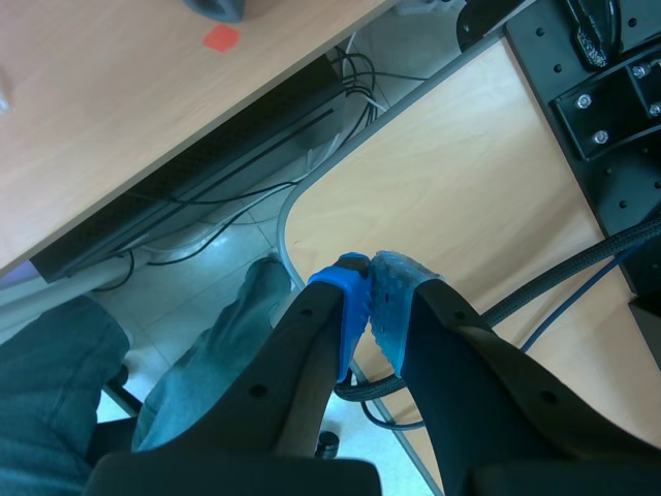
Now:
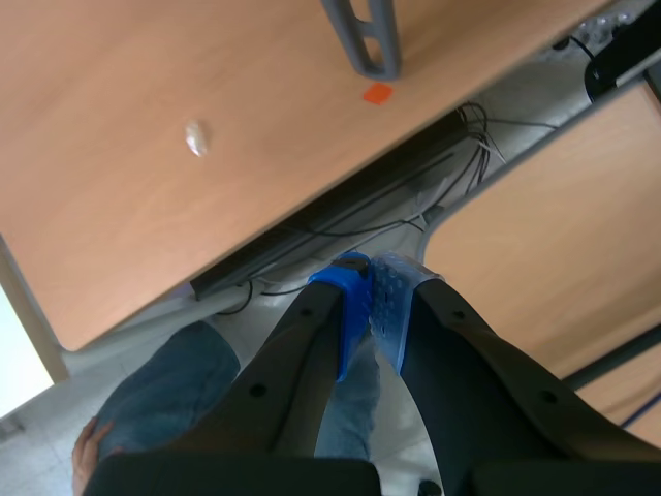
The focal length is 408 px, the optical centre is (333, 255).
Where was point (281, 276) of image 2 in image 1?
[168, 244]
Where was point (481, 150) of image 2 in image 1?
[369, 105]
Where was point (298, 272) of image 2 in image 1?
[188, 238]
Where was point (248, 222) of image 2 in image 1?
[76, 197]
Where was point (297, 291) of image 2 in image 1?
[188, 259]
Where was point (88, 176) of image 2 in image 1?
out of view
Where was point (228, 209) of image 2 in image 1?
[48, 181]
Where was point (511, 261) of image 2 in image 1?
[377, 233]
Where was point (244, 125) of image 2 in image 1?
[55, 73]
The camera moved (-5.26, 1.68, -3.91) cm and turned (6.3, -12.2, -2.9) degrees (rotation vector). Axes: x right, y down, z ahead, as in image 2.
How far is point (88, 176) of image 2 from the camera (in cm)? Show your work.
Same point in image 1: out of view, so can't triangulate
Depth by eye ≈ 46.1 cm
